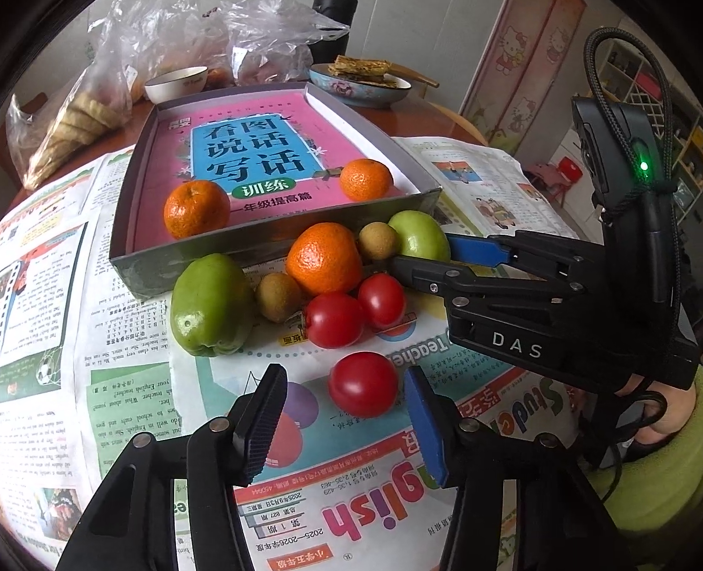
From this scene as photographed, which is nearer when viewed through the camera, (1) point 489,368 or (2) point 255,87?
(1) point 489,368

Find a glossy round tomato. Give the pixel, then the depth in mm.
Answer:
(362, 384), 113 mm

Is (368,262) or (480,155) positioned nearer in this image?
(368,262)

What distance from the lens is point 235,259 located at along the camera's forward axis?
15.4cm

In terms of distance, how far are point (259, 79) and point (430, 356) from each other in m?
0.494

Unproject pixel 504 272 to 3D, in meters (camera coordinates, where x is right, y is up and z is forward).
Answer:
(0.135, 0.013, 0.218)

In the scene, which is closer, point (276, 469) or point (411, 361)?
point (276, 469)

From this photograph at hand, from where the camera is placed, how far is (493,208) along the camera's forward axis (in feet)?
0.914

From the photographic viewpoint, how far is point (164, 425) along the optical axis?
102 mm

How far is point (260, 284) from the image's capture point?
13.5 cm

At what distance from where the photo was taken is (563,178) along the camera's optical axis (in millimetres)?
2032

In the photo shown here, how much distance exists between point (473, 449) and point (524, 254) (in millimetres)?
137

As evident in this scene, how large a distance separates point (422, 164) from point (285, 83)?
0.236 meters

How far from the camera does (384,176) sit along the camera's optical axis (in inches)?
7.37

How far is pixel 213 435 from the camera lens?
68 mm

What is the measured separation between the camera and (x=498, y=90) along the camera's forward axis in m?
1.302

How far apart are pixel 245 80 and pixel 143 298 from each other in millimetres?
427

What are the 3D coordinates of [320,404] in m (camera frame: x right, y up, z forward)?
(-0.015, -0.059, 0.127)
